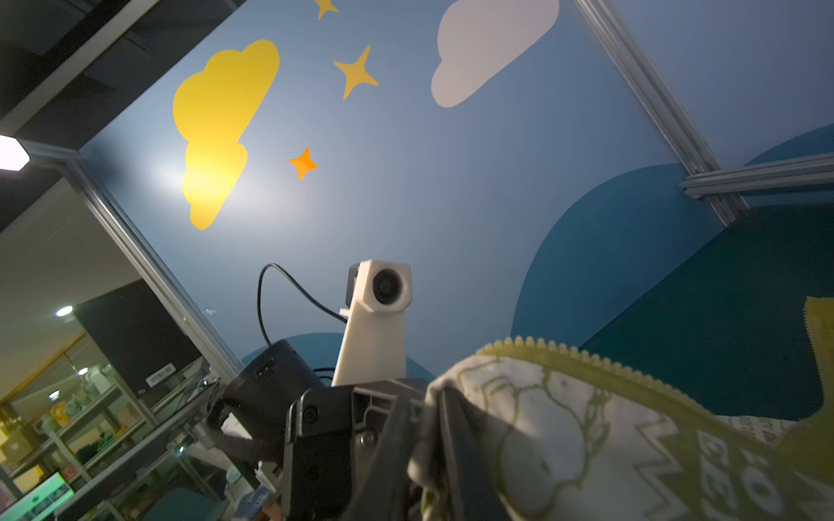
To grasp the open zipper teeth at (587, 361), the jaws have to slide right.
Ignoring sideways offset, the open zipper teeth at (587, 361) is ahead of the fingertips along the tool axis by 0.007 metres.
